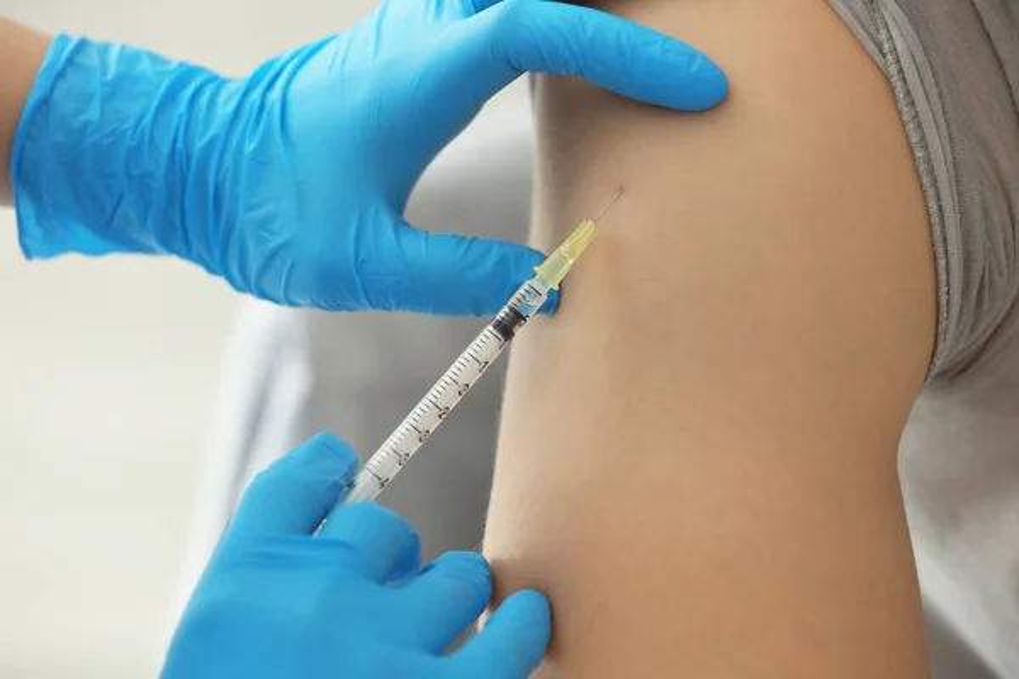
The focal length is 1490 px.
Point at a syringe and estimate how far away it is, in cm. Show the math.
Pixel: (471, 365)
Opposite edges: (352, 501), (620, 192)
Size in pixels = √((620 - 352)² + (501 - 192)²) = 409 px
Physical size ≈ 9.2 cm
Depth = focal length · physical size / size in pixels = 1490 · 9.2 / 409 = 33.5 cm
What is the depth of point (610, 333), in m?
0.298
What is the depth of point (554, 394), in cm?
30.2
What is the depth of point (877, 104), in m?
0.292
